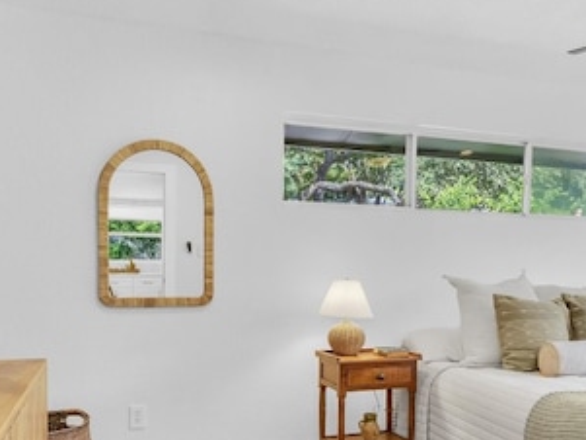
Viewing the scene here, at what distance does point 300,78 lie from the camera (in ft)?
12.6

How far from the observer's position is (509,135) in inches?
168

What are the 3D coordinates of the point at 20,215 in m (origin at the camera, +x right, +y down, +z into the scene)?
(-1.33, -0.01, 3.37)

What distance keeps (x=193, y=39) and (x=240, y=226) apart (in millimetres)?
1028

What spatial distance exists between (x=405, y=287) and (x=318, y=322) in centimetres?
61

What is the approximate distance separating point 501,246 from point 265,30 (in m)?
2.00

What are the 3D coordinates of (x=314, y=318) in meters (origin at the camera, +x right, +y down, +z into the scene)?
(0.13, 0.58, 3.77)

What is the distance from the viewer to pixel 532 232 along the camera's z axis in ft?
14.0

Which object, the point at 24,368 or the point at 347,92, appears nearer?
the point at 24,368

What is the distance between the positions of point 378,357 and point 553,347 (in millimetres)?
889

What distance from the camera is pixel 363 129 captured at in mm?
4018

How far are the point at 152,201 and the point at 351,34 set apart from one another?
1382 mm

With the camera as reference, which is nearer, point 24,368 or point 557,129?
point 24,368

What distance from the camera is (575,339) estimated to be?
11.2 feet

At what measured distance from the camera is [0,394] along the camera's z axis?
195 centimetres

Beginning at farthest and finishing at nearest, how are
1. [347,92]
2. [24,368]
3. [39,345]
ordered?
[347,92]
[39,345]
[24,368]

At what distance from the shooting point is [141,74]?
357 centimetres

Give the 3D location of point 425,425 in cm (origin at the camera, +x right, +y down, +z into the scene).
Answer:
(72, 111, 339)

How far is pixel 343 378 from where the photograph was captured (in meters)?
3.21

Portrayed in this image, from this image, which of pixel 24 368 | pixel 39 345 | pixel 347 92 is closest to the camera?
pixel 24 368

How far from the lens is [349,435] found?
3.72 metres

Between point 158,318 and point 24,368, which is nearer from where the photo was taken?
point 24,368

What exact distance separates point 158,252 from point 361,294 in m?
1.10
